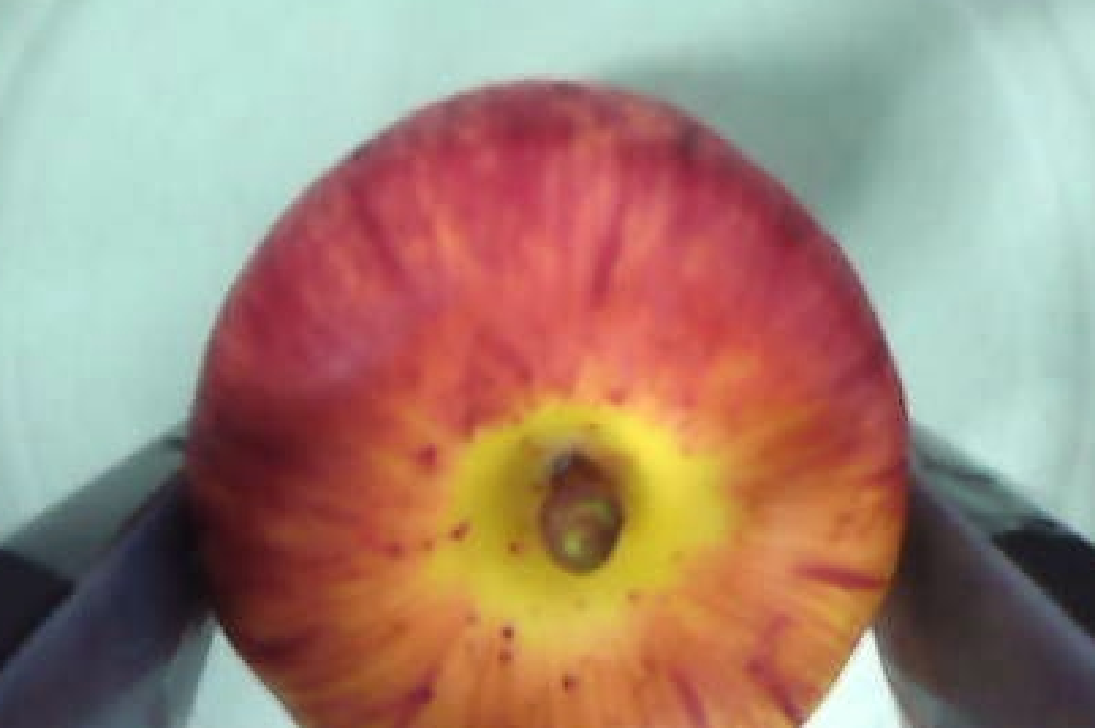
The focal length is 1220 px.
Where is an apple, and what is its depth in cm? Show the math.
Pixel: (544, 446)
Endpoints: (274, 690), (825, 231)
Apparent span = sqrt((825 - 274)^2 + (690 - 231)^2) = 717 px
Real span: about 6.3 cm
Depth = focal length * real span / apparent span = 1220 * 6.3 / 717 = 10.7 cm
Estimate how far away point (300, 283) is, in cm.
10.4
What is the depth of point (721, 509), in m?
0.103
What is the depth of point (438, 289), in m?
0.100
